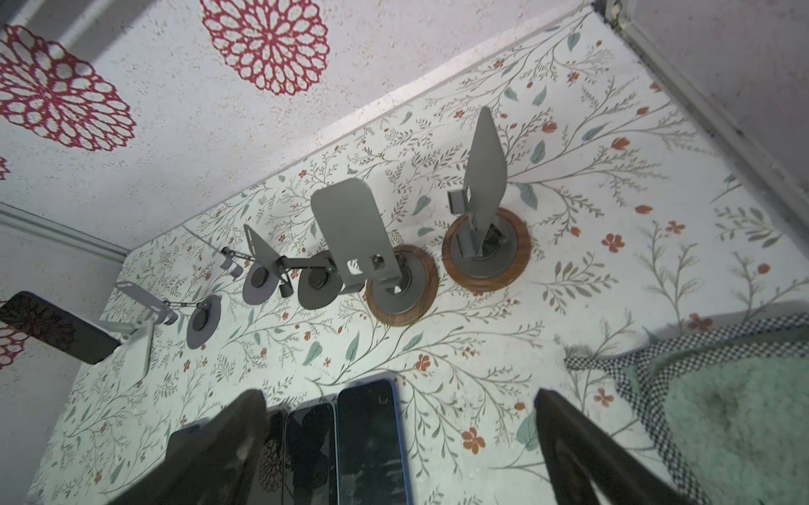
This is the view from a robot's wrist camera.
Is the phone at column 372, row 474 leftward or rightward of the gripper?
[1] left
[2] right
[1]
How far is the phone at column 372, row 474 displaced vertically from the end effector's aim, in the end effector frame?
[1] 20.8 cm up
[2] 20.8 cm down
[2]
